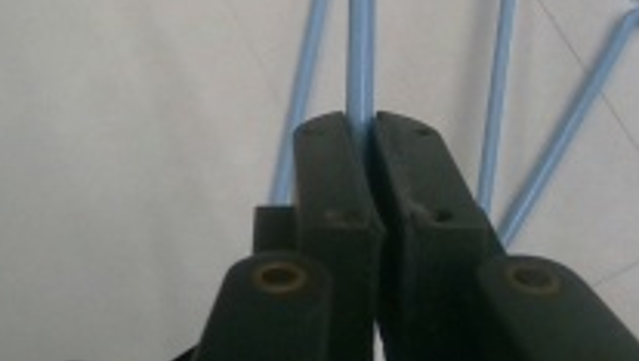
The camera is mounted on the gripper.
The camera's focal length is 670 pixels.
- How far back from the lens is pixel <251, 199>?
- It's 8 inches away.
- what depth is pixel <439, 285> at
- 3 inches from the camera.
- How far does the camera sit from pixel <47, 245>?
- That's 8 inches.
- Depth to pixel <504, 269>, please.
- About 3 inches from the camera.
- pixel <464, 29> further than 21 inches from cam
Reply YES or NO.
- NO
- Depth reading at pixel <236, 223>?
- That's 8 inches.
